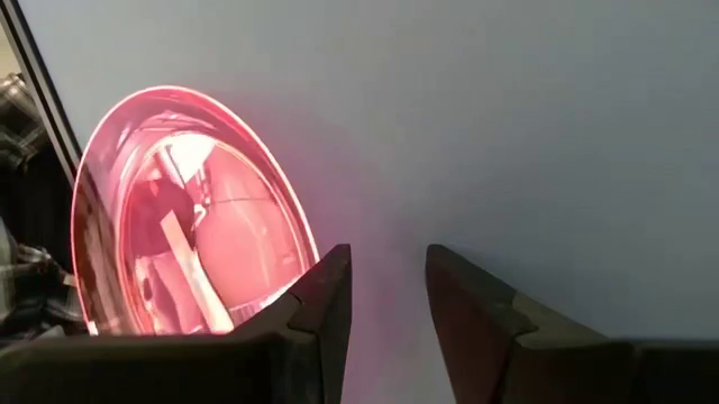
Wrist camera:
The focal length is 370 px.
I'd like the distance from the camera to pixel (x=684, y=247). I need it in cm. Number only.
8.3
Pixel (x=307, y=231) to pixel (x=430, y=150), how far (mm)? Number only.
52
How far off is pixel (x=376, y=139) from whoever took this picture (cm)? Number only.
11.5
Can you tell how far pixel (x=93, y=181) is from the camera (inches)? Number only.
6.6
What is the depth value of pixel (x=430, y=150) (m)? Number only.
0.108
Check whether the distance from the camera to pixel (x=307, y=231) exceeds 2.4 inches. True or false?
True.
